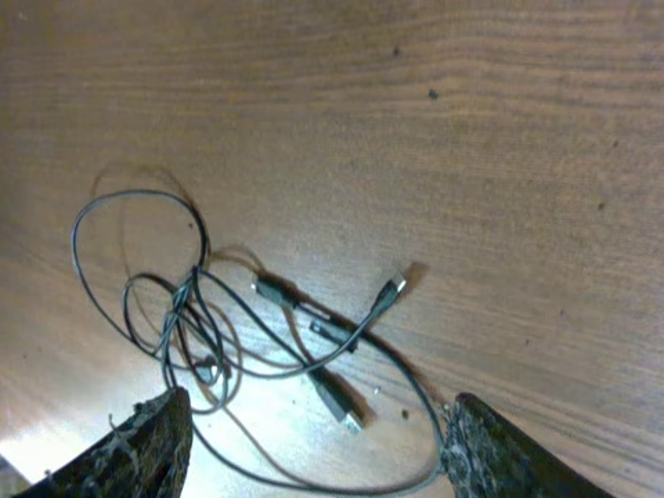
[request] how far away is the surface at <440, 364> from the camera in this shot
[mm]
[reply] 244 mm.
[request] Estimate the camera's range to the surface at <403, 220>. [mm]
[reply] Roughly 239 mm from the viewpoint.
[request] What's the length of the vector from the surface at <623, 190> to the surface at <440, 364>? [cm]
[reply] The distance is about 12.2 cm.
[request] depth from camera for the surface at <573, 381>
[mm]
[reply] About 208 mm from the camera.
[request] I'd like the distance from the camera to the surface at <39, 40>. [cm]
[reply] It's about 40.9 cm away.
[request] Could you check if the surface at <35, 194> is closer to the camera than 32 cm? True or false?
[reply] false
